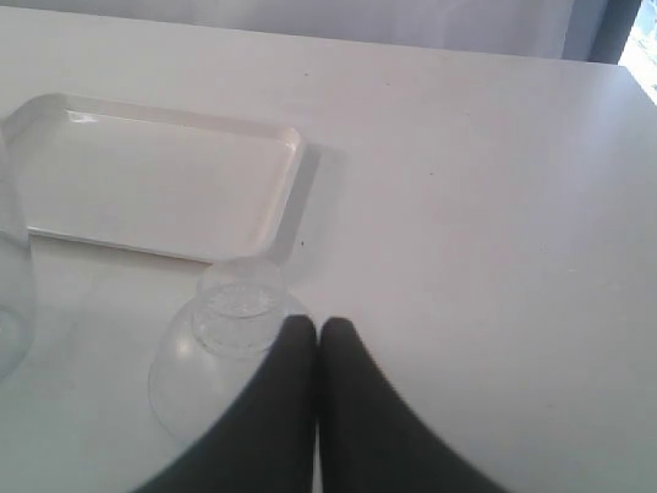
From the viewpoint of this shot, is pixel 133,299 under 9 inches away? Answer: no
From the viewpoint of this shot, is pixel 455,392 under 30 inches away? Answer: yes
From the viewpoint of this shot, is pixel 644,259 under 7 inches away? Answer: no
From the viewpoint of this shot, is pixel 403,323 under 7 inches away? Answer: no
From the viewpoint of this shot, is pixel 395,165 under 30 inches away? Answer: yes
